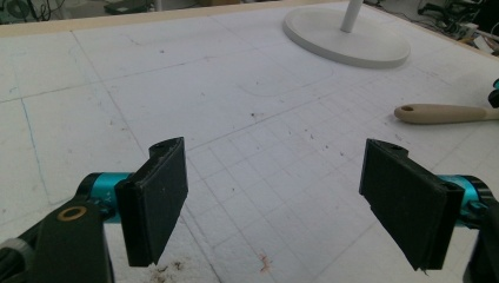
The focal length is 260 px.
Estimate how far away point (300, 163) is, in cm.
21.2
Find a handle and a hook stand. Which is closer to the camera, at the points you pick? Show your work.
Handle: pixel (441, 112), depth ~ 27.5 cm
Hook stand: pixel (346, 38), depth ~ 39.8 cm
Comparison: 27.5 < 39.8
Closer: handle
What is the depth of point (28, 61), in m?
0.27
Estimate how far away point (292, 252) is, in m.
0.16
